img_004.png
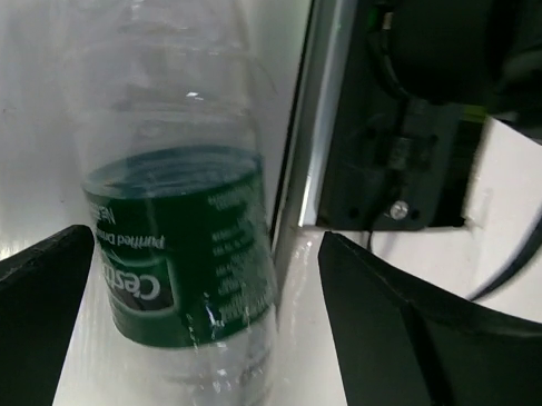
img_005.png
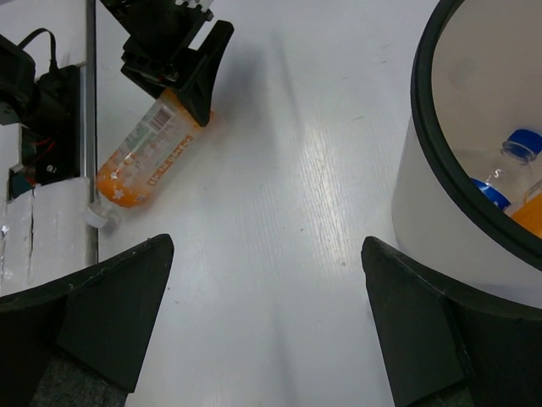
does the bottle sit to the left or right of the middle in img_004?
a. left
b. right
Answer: a
